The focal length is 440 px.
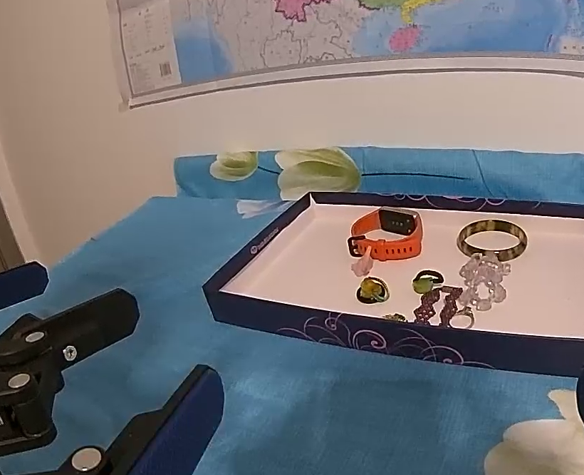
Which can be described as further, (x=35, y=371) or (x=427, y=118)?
(x=427, y=118)

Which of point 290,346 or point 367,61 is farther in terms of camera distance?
point 367,61

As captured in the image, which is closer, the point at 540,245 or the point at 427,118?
the point at 540,245

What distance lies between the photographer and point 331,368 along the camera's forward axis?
276mm

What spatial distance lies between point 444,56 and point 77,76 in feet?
2.371

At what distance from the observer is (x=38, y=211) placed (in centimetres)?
115.0

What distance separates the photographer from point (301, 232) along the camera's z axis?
453 mm

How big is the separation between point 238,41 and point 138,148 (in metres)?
0.311

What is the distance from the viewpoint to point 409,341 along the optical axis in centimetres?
25.8

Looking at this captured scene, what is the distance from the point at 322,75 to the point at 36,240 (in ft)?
3.803

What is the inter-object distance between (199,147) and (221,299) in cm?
41.1

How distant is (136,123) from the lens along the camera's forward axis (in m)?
0.741

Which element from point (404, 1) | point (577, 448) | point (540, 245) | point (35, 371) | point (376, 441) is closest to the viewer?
point (35, 371)

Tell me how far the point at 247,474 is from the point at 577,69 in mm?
465

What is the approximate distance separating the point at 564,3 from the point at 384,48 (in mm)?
209

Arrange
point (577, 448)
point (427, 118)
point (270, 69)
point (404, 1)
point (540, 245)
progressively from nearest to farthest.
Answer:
point (577, 448)
point (540, 245)
point (404, 1)
point (427, 118)
point (270, 69)

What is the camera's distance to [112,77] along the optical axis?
72.6cm

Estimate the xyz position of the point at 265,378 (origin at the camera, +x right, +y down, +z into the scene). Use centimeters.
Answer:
(-2.0, 9.3, 28.1)

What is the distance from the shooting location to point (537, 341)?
211 mm

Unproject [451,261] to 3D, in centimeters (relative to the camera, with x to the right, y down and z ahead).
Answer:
(13.3, 2.0, 34.9)

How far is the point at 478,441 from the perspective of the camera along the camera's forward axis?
0.197 metres

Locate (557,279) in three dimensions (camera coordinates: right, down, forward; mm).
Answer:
(204, 33, 293)

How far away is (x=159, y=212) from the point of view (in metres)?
0.601
